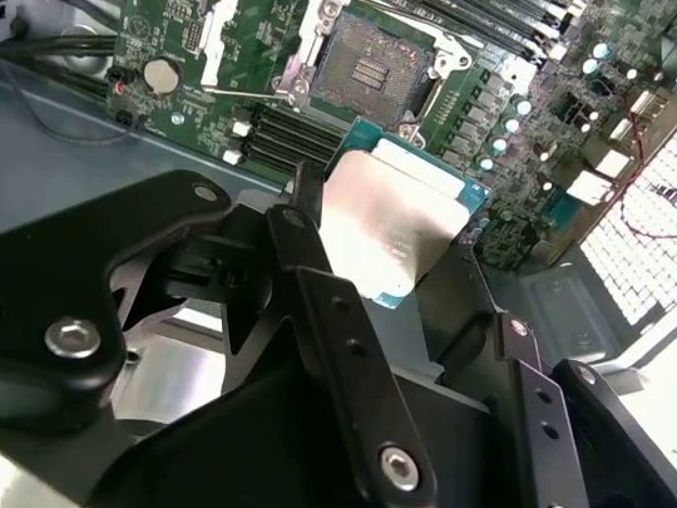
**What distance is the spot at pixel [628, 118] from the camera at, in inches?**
11.3 inches

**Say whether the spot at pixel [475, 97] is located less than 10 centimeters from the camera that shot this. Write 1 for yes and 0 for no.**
0

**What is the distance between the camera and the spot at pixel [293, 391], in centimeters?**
7.4 centimeters

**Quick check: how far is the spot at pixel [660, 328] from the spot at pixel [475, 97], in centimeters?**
16.0 centimeters

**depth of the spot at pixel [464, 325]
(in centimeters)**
12.0 centimeters

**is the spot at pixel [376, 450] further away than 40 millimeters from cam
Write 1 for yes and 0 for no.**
1

